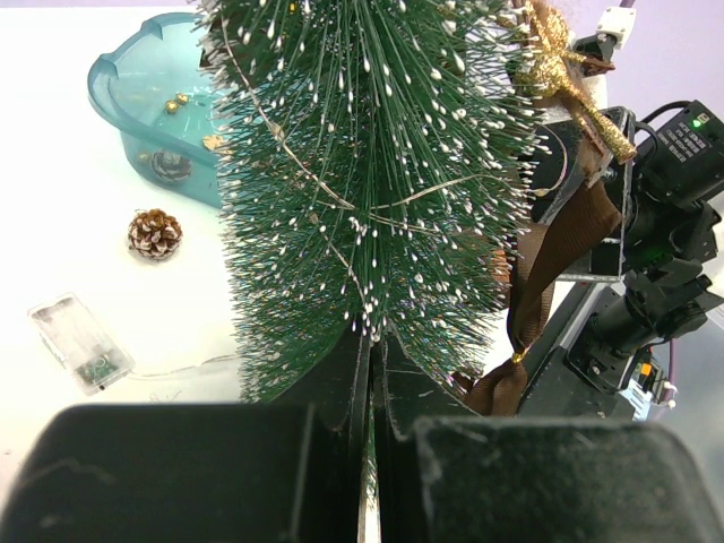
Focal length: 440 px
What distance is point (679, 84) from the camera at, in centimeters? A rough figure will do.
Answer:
66
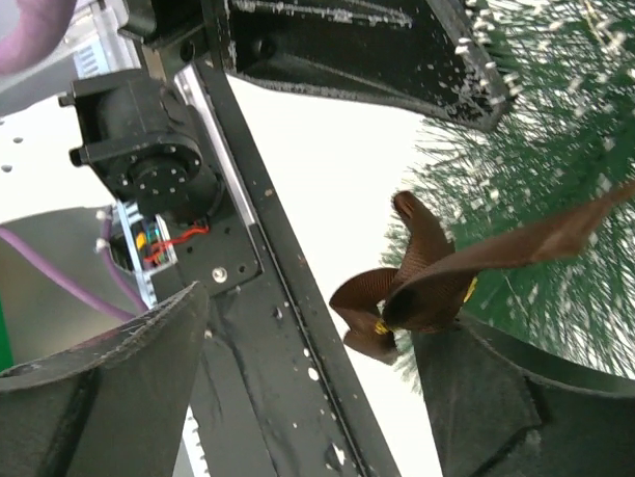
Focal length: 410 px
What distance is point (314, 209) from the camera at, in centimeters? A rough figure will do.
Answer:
37
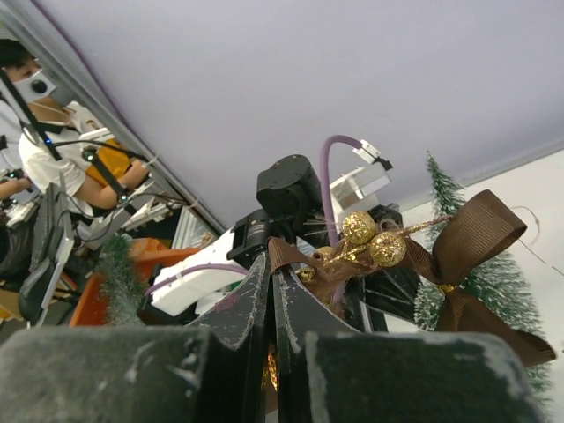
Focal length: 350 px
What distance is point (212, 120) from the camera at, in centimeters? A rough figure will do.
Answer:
69
